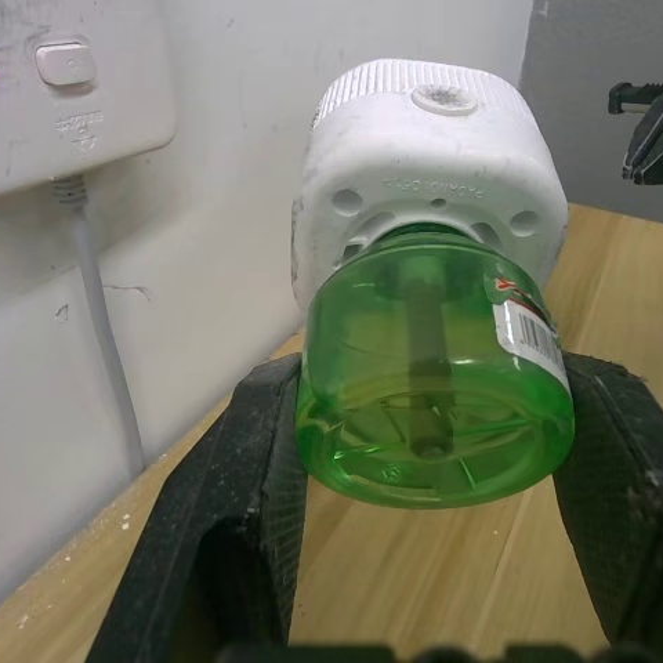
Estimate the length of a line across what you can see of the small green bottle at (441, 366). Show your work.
Real size ≈ 3.6 cm
Endpoints: (303, 366), (562, 366)
Apparent size = 562 - 303 = 259 px
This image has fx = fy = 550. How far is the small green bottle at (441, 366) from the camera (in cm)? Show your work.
Distance = focal length · real size / apparent size = 550 · 3.6 / 259 = 7.6 cm
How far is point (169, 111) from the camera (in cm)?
22.0
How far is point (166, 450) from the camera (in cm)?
32.9
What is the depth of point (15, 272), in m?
0.21
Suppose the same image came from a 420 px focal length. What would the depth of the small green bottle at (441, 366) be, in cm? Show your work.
Distance = focal length · real size / apparent size = 420 · 3.6 / 259 = 5.8 cm
